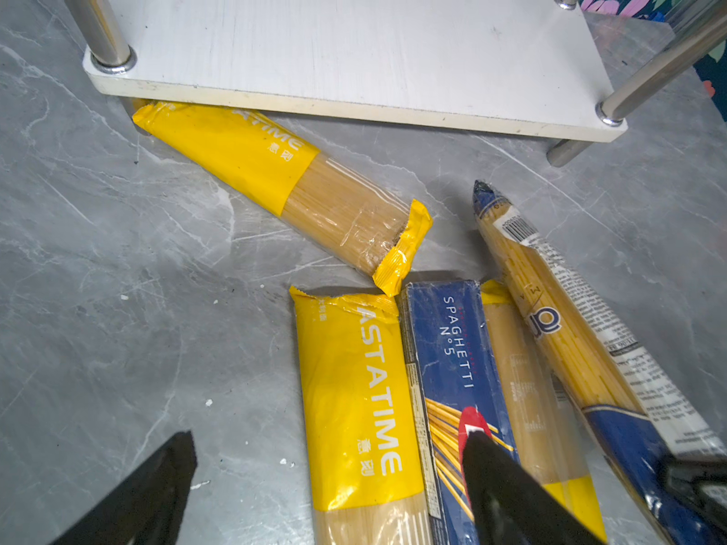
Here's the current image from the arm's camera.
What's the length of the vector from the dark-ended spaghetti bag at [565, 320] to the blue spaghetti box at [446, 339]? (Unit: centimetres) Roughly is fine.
I'd say 8 cm.

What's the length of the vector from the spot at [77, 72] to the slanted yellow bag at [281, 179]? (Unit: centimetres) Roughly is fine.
I'd say 23 cm.

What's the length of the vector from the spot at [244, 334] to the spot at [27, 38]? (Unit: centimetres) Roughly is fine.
I'd say 35 cm.

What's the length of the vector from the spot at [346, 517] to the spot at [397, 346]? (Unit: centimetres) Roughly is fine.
I'd say 11 cm.

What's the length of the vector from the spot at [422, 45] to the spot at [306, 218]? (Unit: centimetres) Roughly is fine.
I'd say 20 cm.

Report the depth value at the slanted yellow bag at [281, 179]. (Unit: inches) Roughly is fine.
The camera is 10 in from the slanted yellow bag at [281, 179].

